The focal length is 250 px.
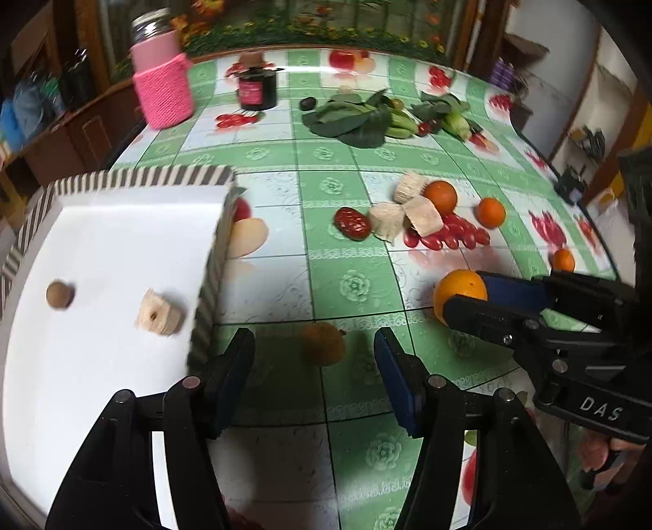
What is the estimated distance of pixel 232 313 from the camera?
14.5cm

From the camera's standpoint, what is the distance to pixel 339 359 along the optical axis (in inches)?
5.22

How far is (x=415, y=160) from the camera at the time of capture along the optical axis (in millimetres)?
246

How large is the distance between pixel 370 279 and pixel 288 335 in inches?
2.54

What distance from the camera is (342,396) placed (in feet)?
0.404

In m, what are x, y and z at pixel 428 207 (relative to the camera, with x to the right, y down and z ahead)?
(0.083, -0.043, 0.164)

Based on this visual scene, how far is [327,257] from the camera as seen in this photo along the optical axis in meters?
0.171

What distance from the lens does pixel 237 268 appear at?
16.2cm

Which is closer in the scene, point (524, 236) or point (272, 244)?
point (272, 244)

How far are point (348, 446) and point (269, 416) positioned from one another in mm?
45

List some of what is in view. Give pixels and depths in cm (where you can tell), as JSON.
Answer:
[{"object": "small brown ball", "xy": [60, 294]}, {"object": "small brown round fruit", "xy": [323, 343], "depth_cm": 12.8}]

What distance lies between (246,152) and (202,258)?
0.444 ft

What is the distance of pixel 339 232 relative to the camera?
0.183 m

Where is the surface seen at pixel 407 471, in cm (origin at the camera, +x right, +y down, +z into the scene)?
(5.1, 11.2, 9.7)

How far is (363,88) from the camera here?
0.372 meters

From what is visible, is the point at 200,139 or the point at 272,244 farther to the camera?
the point at 200,139

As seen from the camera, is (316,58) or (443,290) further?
(316,58)

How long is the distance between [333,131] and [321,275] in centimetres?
18.4
